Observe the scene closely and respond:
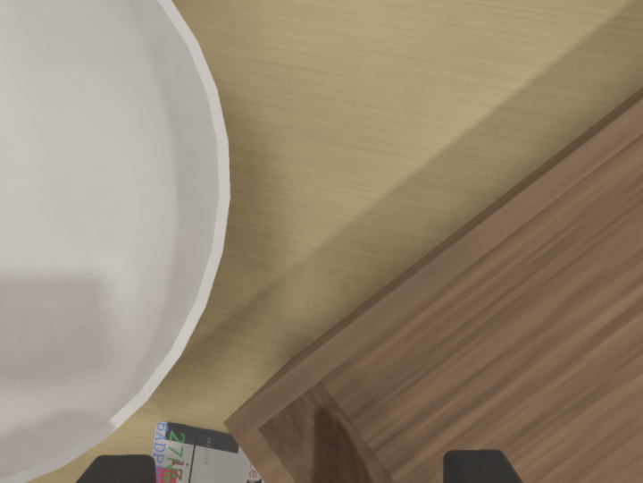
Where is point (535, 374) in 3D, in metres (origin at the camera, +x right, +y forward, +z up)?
(0.070, 0.165, -0.044)

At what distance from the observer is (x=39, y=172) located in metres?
0.189

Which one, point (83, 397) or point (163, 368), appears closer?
point (163, 368)

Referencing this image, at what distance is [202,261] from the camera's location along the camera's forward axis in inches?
5.78

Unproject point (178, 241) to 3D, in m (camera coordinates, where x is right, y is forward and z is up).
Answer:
(-0.049, 0.171, 0.000)

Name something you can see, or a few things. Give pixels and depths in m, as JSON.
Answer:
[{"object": "bowl", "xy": [100, 216], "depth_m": 0.185}]

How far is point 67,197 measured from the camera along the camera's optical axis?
0.188 m

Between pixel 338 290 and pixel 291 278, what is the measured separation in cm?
1.7

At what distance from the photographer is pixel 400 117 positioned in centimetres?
17.9

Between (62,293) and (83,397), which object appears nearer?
(83,397)

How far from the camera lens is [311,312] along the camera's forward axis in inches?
7.01

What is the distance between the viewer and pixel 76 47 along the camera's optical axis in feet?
0.583

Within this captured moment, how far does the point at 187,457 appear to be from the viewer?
0.588ft

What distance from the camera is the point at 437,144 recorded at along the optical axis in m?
0.177

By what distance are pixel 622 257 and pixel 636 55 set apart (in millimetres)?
69

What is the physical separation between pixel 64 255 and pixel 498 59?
0.563 feet

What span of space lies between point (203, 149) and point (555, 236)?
118 mm
